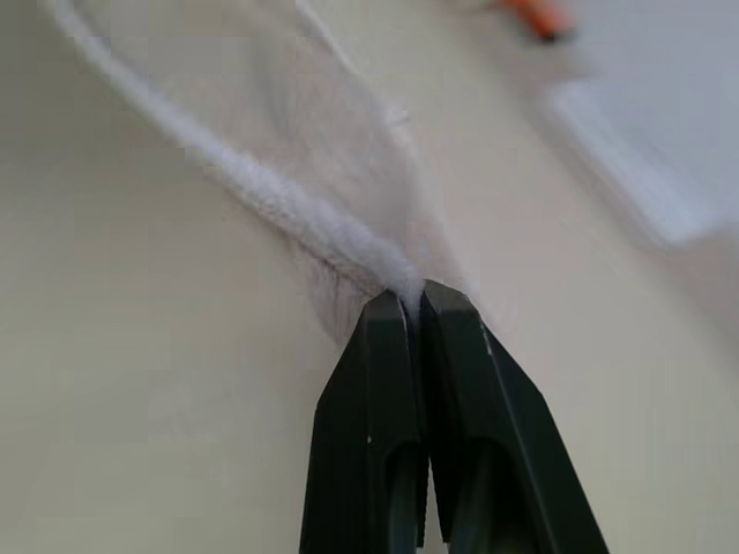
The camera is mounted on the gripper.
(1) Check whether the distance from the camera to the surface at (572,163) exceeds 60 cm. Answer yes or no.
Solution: no
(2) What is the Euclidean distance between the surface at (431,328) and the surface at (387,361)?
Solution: It's about 1.2 cm.
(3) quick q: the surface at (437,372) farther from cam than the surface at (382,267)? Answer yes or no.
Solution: no
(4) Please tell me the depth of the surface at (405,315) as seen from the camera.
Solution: Roughly 8.1 cm from the viewpoint.
